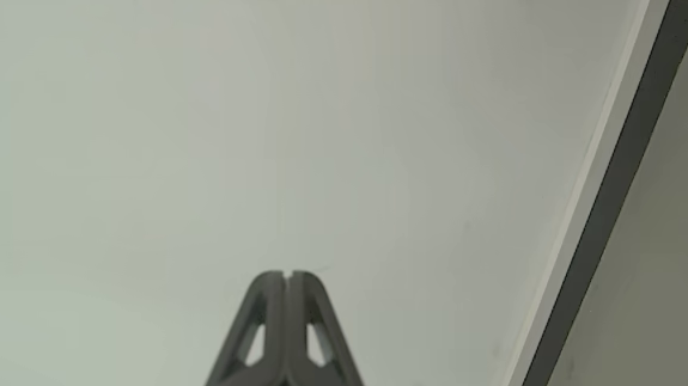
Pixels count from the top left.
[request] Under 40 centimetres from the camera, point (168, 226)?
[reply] nope
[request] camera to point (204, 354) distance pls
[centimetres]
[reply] About 77.2 centimetres.
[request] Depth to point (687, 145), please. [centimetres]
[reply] Approximately 67.8 centimetres.
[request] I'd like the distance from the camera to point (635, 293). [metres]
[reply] Roughly 0.730 metres.
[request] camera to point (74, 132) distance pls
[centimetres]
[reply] That's 62.9 centimetres.
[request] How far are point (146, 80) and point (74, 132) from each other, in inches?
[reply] Close to 4.0 inches.
